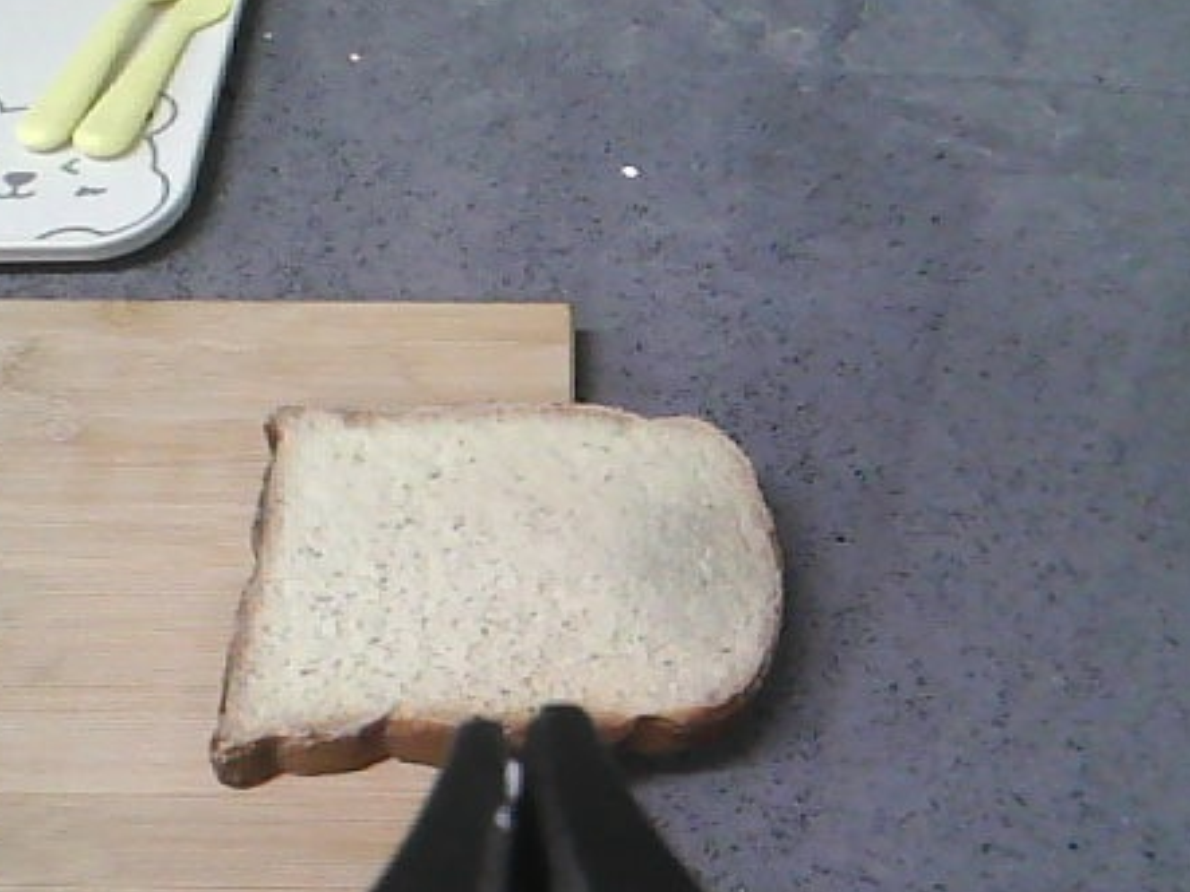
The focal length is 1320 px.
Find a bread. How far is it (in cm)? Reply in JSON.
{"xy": [498, 581], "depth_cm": 33.8}
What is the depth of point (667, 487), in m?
0.356
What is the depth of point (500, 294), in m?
0.456
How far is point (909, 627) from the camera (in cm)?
36.1
